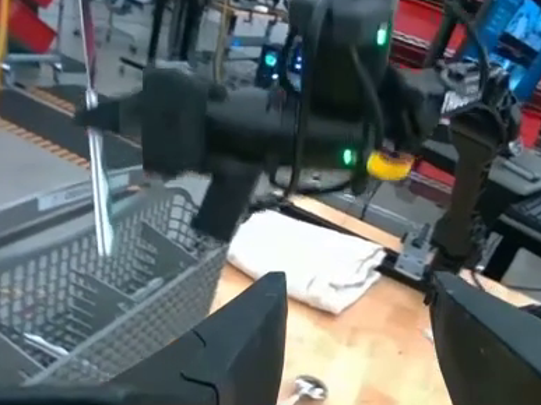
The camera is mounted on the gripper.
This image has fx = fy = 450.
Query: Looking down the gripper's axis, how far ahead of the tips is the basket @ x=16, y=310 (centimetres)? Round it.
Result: 22cm
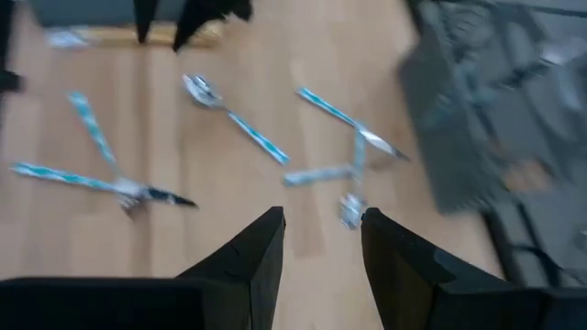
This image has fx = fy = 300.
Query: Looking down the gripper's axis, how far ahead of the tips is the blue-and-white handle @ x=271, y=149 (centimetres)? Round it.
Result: 35cm
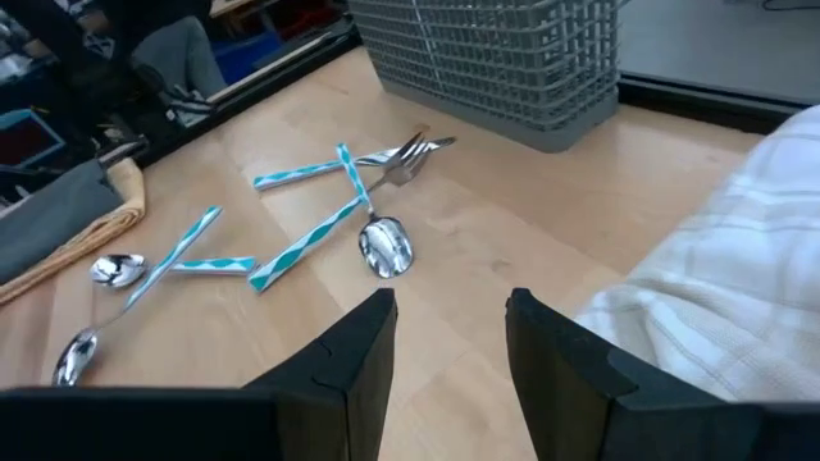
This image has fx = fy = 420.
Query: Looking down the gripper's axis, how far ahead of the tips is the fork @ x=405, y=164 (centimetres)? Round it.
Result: 30cm
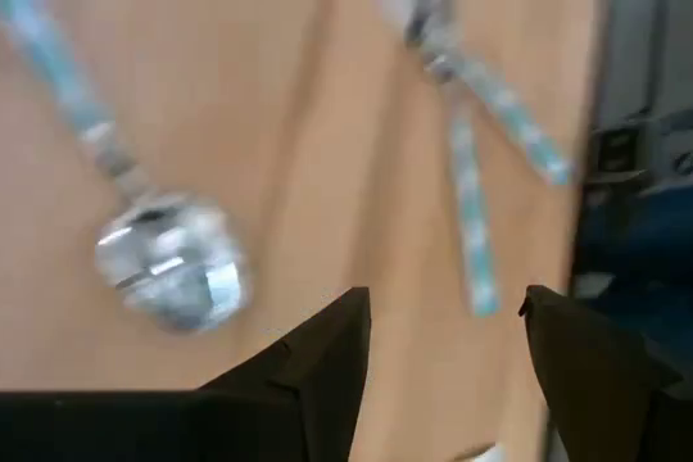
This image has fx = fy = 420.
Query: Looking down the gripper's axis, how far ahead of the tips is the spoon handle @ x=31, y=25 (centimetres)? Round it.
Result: 6cm
